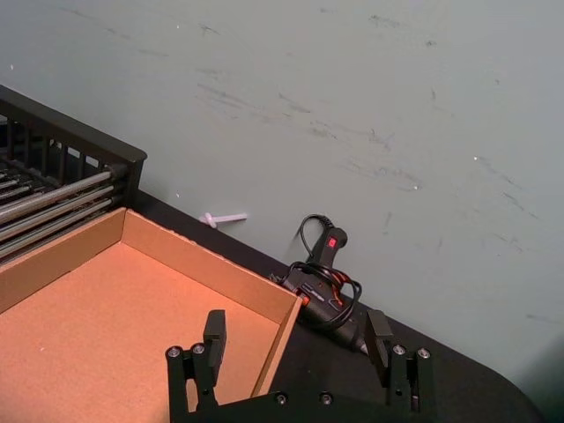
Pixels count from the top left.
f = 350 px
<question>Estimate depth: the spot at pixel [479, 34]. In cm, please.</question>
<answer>Estimated at 30.6 cm.</answer>
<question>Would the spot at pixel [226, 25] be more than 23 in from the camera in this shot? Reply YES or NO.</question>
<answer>NO.</answer>
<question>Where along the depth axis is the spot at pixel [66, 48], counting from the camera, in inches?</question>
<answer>About 17.4 in.</answer>
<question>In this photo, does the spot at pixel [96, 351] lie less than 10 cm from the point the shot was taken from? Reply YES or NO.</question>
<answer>NO.</answer>
